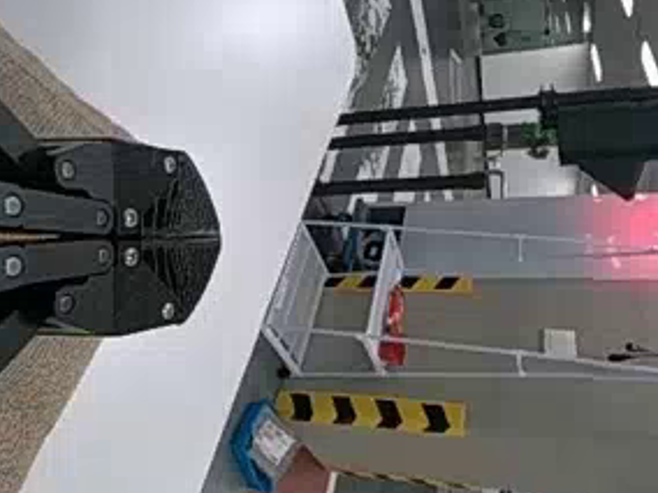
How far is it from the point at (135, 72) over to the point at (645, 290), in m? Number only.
2.22
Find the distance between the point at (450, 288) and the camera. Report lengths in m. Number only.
2.29
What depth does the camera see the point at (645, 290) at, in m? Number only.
1.97
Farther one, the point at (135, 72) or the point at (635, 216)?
point at (635, 216)
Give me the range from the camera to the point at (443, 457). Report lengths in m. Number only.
2.17
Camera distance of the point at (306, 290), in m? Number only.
2.32
